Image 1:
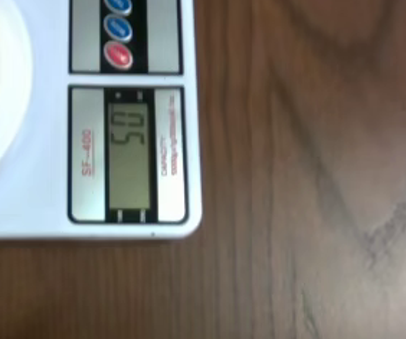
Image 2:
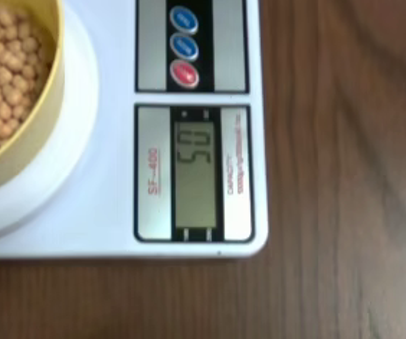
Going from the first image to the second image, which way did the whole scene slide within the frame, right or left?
right
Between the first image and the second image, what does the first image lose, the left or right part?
left
